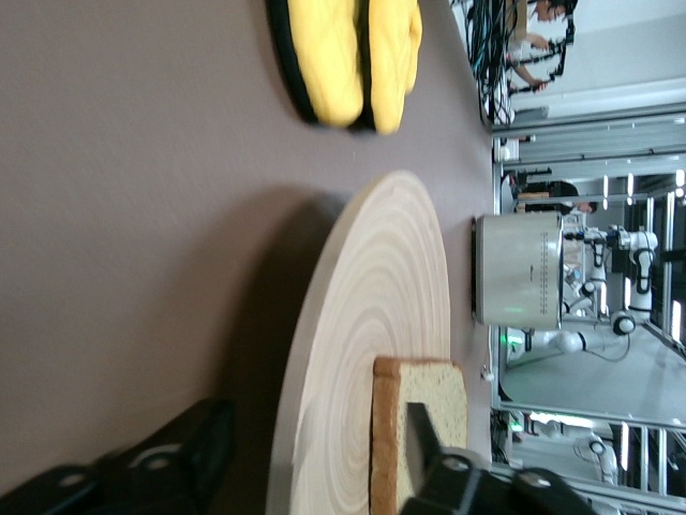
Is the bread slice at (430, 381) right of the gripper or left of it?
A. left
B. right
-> B.
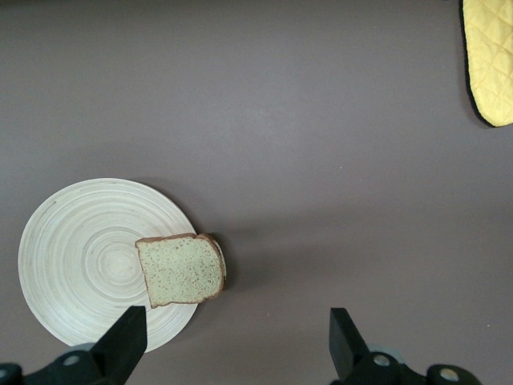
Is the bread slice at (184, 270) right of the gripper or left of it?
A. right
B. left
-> B.
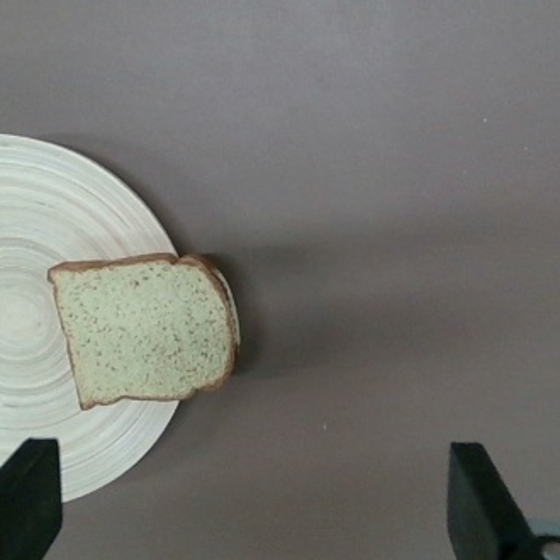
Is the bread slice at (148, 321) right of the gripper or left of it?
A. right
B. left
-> B.
